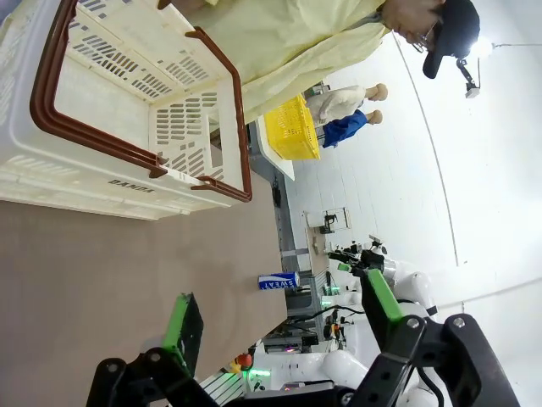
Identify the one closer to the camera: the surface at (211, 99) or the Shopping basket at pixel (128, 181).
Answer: the Shopping basket at pixel (128, 181)
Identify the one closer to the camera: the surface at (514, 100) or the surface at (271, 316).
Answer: the surface at (271, 316)
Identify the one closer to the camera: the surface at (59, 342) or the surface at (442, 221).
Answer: the surface at (59, 342)
